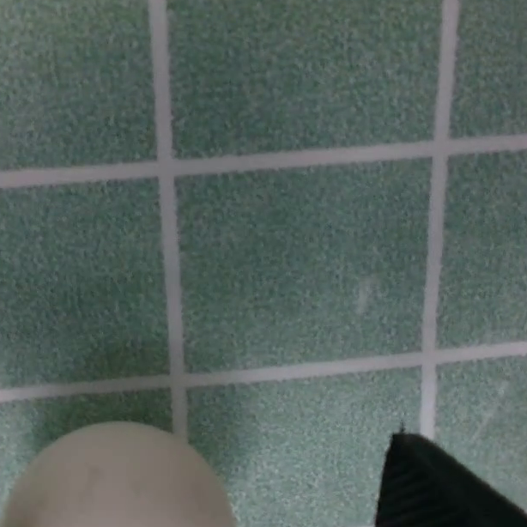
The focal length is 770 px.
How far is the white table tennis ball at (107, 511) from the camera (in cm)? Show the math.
Physical span ~ 3.6 cm
Opposite edges: (4, 511), (231, 511)
Span in pixels = 231 - 4 = 227 px
Depth = focal length * physical span / span in pixels = 770 * 3.6 / 227 = 12.2 cm
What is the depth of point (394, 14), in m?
0.127
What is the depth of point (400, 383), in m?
0.148
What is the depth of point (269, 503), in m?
0.154
